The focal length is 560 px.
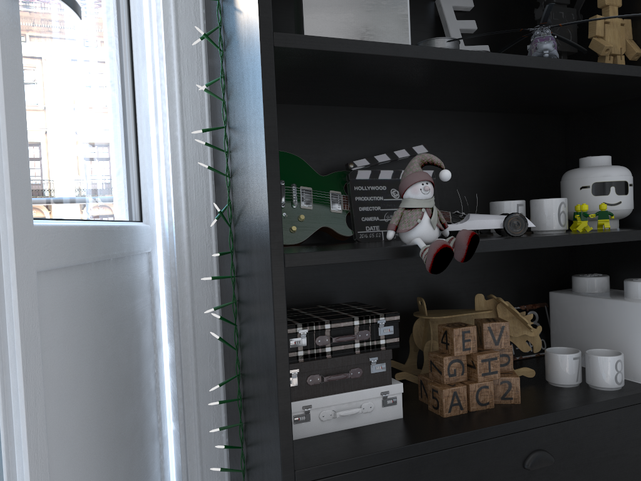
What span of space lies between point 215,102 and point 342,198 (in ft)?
0.99

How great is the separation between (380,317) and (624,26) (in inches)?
33.3

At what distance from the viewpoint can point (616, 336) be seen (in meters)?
1.14

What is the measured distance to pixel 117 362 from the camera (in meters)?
0.91

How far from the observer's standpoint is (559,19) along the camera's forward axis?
120 centimetres

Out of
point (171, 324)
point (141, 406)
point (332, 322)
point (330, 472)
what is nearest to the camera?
point (330, 472)

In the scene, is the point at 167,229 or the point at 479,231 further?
the point at 479,231

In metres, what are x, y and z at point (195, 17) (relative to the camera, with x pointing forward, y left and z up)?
(1.07, 0.24, 0.44)

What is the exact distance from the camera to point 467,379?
101 cm

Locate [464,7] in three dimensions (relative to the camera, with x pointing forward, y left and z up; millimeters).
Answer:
(1248, -323, 535)

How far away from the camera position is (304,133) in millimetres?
1128

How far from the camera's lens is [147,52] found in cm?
119

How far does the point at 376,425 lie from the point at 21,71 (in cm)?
73

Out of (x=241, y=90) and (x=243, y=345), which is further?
(x=243, y=345)

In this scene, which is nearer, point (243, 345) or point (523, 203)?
point (243, 345)

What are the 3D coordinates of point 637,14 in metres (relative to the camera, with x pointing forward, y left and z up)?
(0.99, -0.57, 0.41)

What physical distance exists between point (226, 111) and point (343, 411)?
54 centimetres

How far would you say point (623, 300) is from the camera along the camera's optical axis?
112 cm

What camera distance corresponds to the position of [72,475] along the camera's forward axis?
2.36 ft

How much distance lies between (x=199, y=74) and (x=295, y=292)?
0.47 m

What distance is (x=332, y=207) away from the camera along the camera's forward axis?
1076 mm

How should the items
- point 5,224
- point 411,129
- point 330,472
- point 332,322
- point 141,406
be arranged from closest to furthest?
point 5,224 < point 330,472 < point 332,322 < point 141,406 < point 411,129

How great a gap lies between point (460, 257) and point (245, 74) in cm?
42
